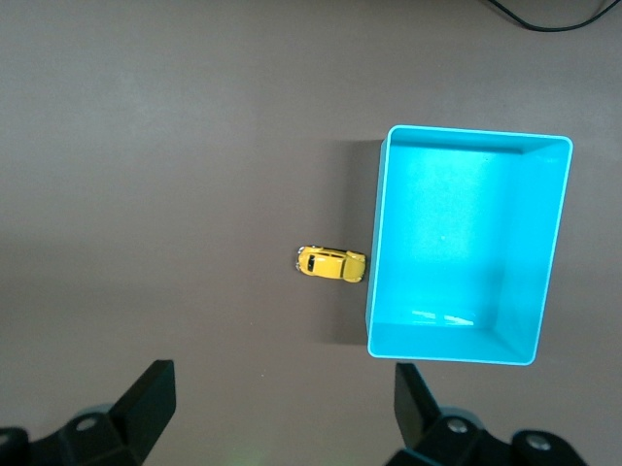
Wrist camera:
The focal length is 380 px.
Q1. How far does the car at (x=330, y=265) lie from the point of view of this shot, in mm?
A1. The depth is 584 mm.

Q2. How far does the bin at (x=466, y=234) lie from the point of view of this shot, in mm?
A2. The depth is 613 mm.

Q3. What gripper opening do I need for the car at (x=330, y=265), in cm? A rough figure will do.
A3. Around 5 cm across.

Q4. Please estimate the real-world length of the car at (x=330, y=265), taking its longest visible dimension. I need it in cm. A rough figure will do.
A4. close to 11 cm

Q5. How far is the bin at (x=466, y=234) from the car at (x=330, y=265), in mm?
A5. Best guess: 231 mm.

